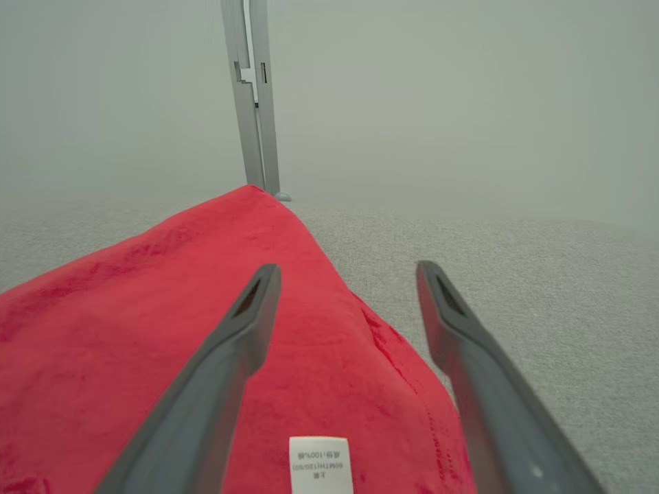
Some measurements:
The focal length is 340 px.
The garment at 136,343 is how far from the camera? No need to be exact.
20 centimetres
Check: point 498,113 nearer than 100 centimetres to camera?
Yep
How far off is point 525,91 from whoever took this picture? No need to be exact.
62 centimetres
